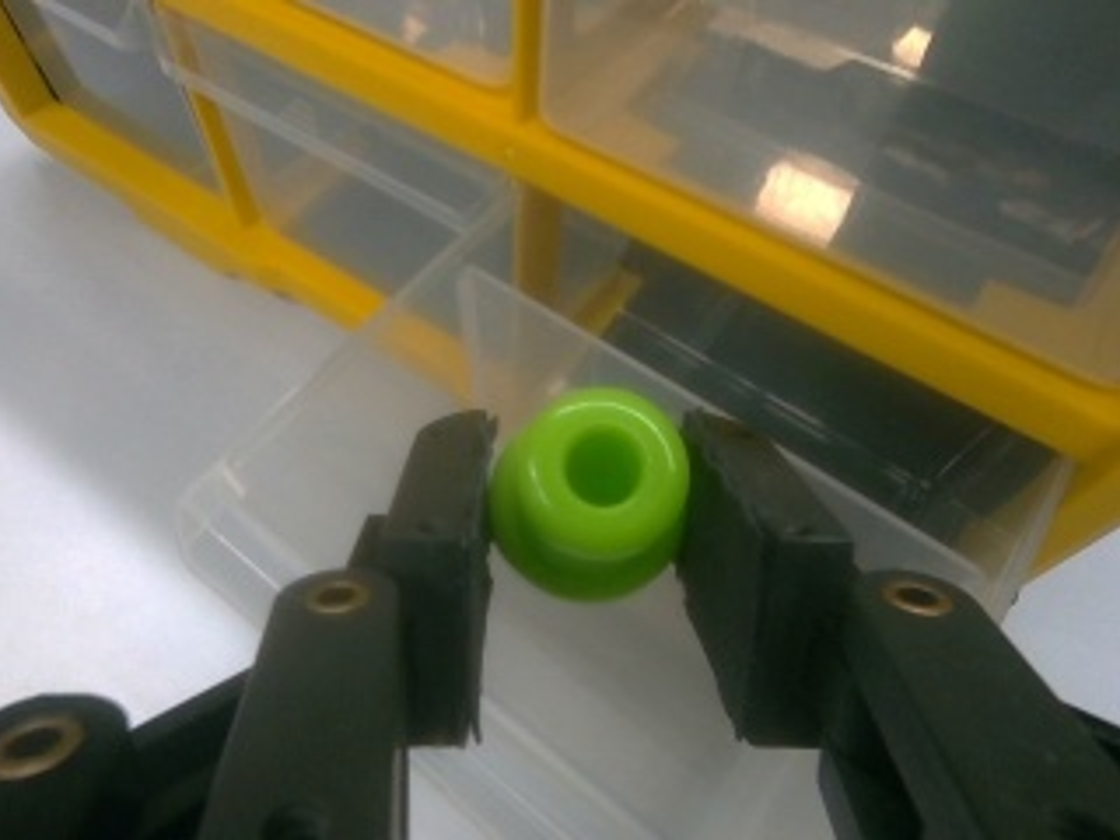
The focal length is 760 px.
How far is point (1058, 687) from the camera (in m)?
0.212
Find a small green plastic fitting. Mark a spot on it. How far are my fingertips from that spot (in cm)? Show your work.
Where the fingertips would meet: pixel (577, 464), depth ≈ 11.2 cm
Small green plastic fitting: pixel (586, 498), depth ≈ 9.5 cm
Ahead = object depth - fingertip depth = 9.5 - 11.2 = -1.7 cm
Right of the fingertips ≈ 0.0 cm
Down from the fingertips ≈ 0.3 cm
Total distance = √(ahead² + right² + down²) = √((-1.7)² + 0.0² + 0.3²) = 1.7 cm
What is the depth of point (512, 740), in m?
0.203
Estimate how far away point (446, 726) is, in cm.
7.4
